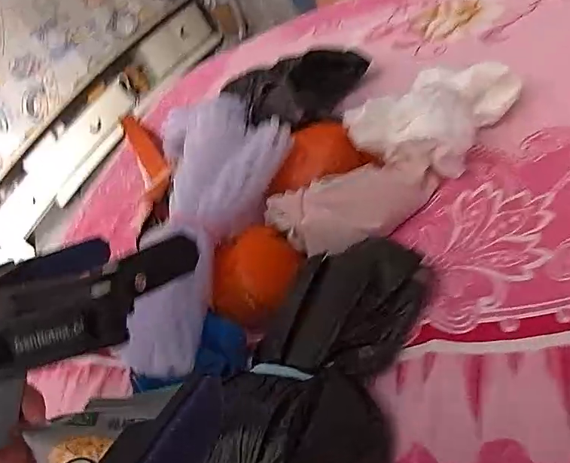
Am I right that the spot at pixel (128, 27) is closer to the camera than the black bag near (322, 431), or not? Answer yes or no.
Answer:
No.
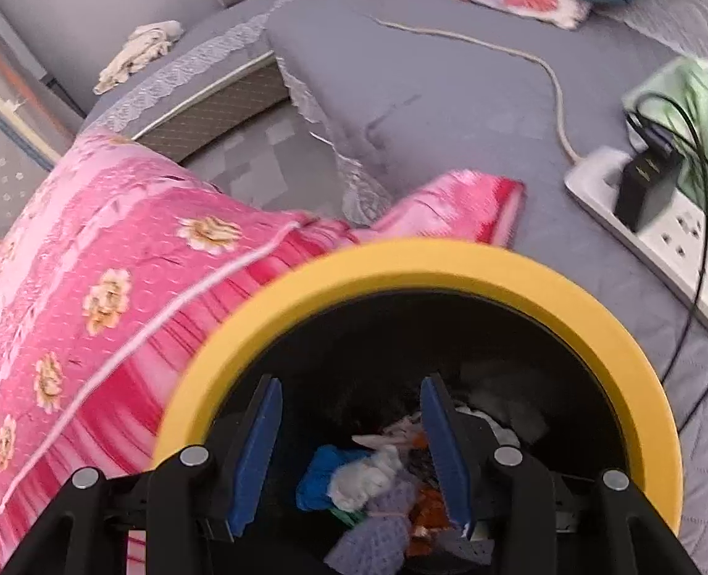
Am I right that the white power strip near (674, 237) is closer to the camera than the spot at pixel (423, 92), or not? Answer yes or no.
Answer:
Yes.
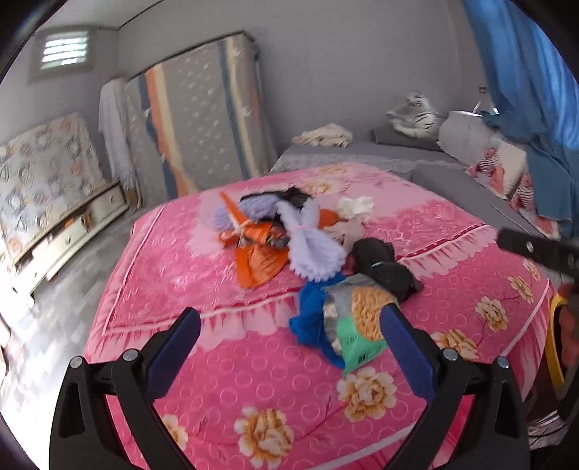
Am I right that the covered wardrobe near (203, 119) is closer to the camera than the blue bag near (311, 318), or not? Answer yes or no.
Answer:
No.
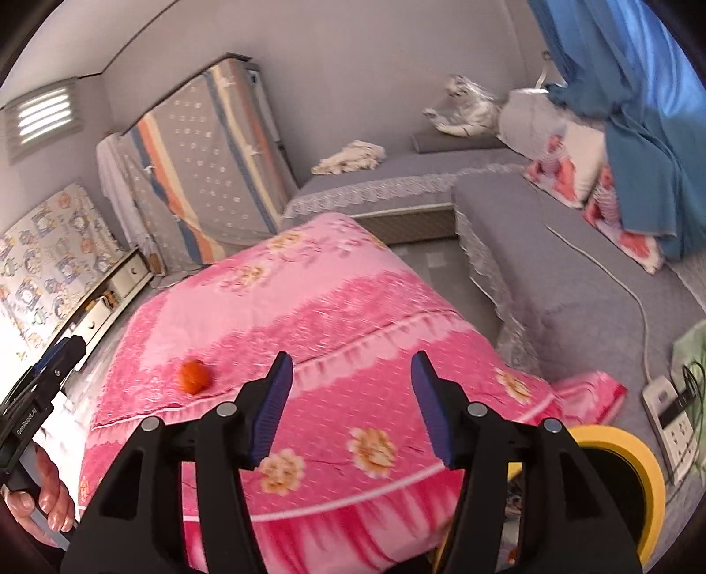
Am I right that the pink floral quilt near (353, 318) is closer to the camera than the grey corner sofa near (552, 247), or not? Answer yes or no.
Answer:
Yes.
